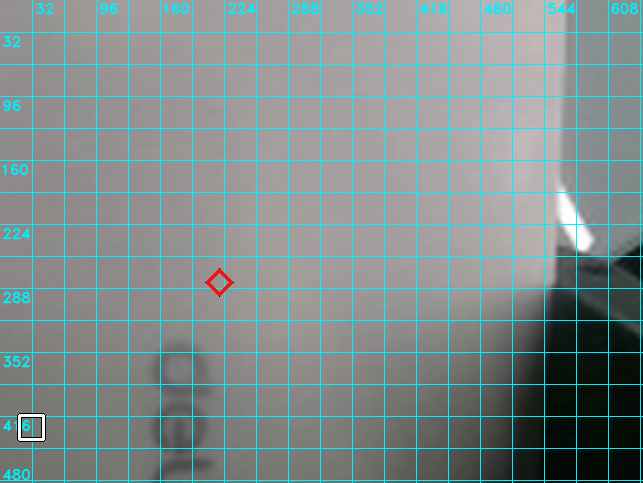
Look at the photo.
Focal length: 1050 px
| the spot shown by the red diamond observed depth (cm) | 8.7 |
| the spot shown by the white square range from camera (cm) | 8.4 |
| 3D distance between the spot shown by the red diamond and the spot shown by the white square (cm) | 2.0 |
